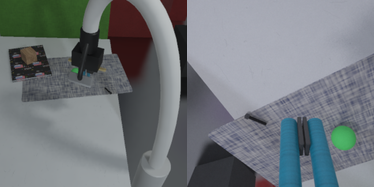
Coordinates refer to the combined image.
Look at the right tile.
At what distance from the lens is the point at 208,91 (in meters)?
1.280

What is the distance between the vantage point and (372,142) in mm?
338

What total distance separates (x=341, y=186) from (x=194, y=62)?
481mm

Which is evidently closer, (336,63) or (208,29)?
(208,29)

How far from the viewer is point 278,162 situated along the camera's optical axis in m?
0.369

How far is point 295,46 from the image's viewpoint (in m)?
0.213

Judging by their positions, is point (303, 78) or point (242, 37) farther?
point (303, 78)

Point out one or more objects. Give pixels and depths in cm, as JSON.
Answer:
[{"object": "bolt", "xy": [254, 119], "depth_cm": 27.7}, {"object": "ball", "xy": [343, 138], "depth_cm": 27.2}]

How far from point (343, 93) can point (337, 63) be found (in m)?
0.056

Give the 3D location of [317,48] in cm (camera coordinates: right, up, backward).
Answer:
(4.9, 6.0, -21.5)

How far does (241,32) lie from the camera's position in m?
0.201

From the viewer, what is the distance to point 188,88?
49.50 inches

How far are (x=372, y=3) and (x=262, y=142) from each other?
0.281 m

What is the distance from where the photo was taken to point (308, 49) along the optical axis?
216 millimetres

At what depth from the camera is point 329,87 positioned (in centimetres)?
25.1

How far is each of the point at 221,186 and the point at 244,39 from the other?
172.5 cm

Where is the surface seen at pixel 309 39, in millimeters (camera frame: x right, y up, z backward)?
(38, 70, -208)
